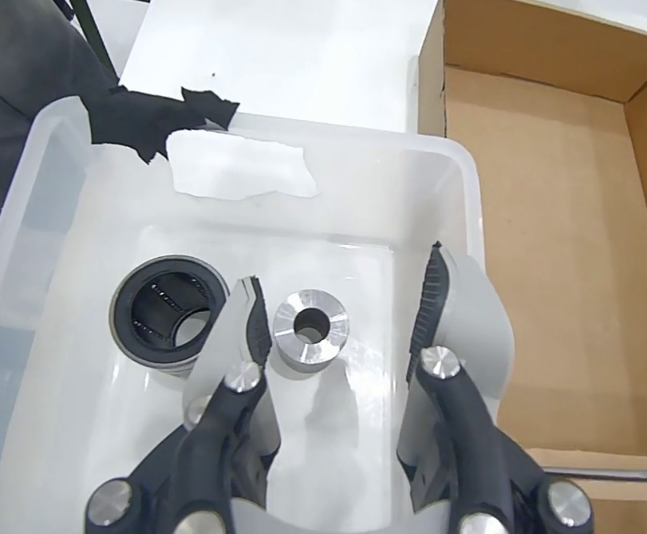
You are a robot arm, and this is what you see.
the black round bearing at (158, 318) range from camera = 21 cm
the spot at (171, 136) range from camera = 19 cm
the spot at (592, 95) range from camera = 34 cm
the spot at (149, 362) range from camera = 17 cm
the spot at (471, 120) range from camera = 32 cm
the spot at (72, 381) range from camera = 23 cm
